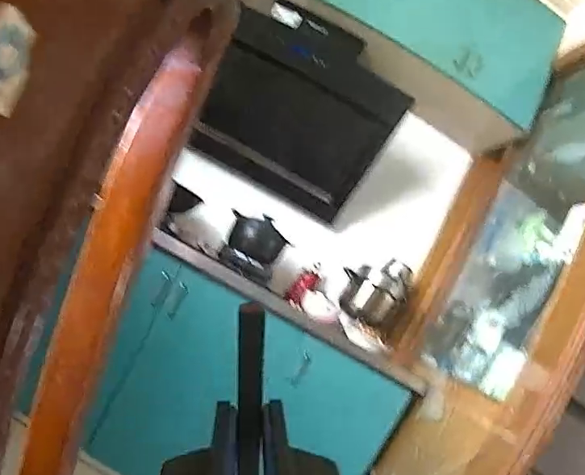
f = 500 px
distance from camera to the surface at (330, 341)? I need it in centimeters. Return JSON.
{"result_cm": 144.9}
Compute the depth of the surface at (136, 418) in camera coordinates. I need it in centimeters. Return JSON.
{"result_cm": 136.5}
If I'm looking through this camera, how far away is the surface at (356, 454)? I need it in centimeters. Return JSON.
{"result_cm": 143.8}
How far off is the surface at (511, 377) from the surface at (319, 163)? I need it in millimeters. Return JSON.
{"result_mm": 1057}
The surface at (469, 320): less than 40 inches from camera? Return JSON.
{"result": false}
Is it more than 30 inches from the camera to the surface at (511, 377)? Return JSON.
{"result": true}
